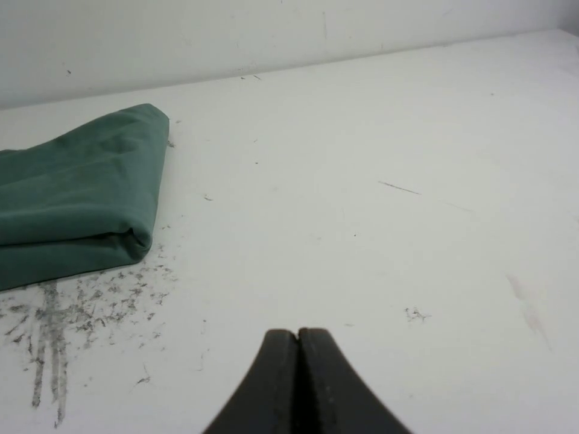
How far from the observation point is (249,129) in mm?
598

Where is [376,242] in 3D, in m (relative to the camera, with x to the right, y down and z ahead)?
(0.064, 0.018, 0.403)

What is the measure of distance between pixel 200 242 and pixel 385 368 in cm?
18.1

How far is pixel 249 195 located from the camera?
0.48m

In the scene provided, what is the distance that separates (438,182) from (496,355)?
0.635 ft

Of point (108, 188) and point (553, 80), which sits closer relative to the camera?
point (108, 188)

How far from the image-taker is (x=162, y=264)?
40.3 cm

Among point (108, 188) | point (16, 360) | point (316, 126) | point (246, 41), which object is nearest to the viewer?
point (16, 360)

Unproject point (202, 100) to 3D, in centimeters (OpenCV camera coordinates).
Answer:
(-10.9, -14.6, 68.7)

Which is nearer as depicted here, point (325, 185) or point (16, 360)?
point (16, 360)

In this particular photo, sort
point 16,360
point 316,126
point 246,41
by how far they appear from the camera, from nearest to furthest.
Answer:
1. point 16,360
2. point 316,126
3. point 246,41

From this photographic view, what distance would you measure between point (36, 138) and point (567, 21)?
2.367ft

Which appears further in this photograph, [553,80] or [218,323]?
[553,80]

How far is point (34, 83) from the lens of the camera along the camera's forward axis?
28.73 inches

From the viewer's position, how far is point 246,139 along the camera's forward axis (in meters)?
0.57

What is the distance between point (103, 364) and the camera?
1.061ft

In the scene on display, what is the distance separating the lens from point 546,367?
0.974 ft

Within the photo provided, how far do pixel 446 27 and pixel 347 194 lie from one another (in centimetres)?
41.8

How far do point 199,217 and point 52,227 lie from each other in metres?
0.11

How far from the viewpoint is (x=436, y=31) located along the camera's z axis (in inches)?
30.13

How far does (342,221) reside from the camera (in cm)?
42.9

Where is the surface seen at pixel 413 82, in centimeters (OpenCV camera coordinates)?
(15.0, -16.2, 67.0)

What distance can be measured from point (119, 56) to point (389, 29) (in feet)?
1.19
